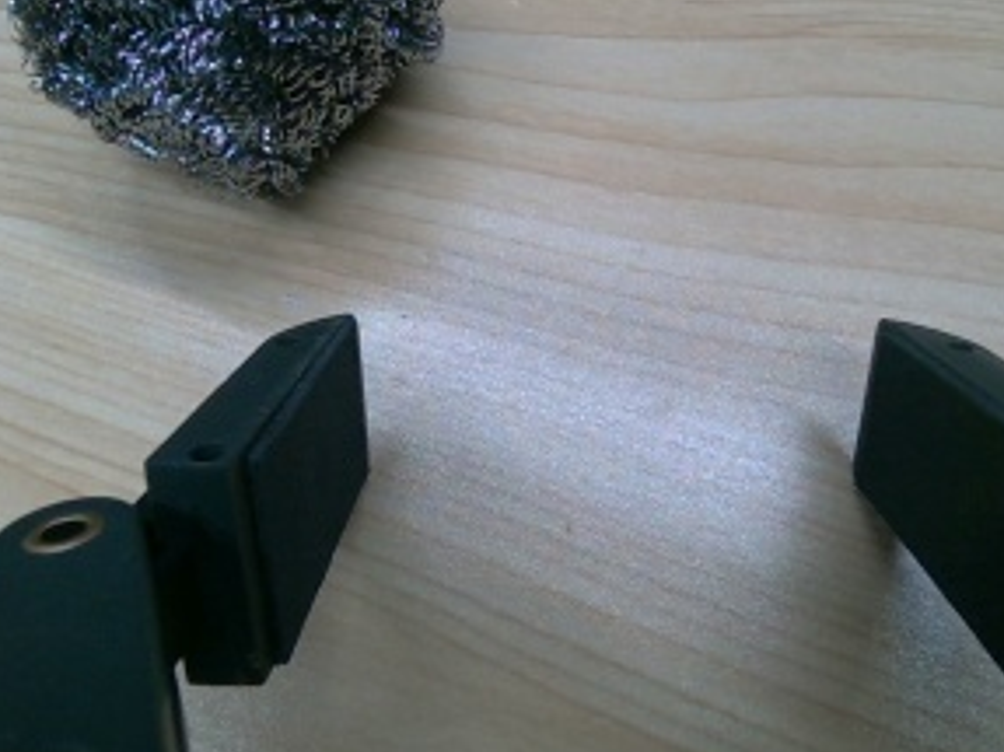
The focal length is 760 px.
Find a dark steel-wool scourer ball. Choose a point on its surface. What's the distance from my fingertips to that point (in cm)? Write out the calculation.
Where the fingertips would meet: pixel (611, 386), depth ≈ 11.2 cm
Dark steel-wool scourer ball: pixel (222, 36), depth ≈ 9.7 cm
Ahead = object depth − fingertip depth = 9.7 − 11.2 = -1.5 cm
Right of the fingertips ≈ -5.1 cm
Down from the fingertips ≈ -4.6 cm
Straight-line distance = √(ahead² + right² + down²) = √((-1.5)² + (-5.1)² + (-4.6)²) = 7.0 cm
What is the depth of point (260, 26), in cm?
9.9
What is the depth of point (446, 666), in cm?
9.2
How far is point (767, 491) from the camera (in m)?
0.103
